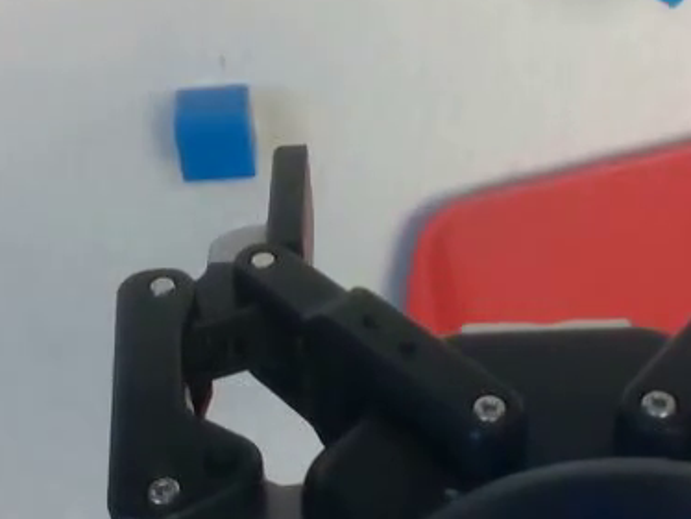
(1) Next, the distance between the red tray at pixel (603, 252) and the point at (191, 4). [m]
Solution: 0.218 m
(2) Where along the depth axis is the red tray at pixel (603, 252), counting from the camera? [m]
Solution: 0.522 m
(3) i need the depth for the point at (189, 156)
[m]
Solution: 0.452 m
